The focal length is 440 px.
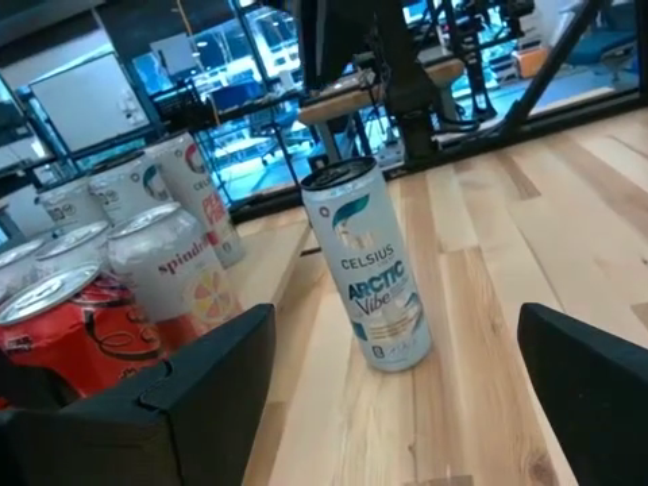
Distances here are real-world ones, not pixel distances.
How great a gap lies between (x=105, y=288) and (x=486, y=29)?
2.52 meters

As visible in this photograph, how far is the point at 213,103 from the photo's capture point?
3.27 m

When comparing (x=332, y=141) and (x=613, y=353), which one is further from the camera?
(x=332, y=141)

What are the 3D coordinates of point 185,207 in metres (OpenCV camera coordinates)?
(-0.143, -0.037, 0.465)

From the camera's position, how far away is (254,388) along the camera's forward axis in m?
0.09

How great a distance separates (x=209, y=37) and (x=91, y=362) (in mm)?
3388

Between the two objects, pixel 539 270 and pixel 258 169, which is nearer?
pixel 539 270

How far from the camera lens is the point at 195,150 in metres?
0.47

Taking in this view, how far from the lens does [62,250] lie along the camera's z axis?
0.31 m

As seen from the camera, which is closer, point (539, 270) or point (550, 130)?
point (539, 270)

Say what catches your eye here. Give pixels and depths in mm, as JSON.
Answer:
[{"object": "can", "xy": [396, 317], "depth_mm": 303}]

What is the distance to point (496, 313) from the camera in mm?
343

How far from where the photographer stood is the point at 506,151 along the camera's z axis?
64.0cm

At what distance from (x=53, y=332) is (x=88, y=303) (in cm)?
2.0

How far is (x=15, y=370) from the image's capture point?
192mm

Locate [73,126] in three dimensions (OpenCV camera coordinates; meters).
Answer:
(-1.956, -0.916, 3.563)

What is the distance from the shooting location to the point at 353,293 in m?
0.29

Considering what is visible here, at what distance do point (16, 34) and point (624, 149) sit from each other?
13.637 ft
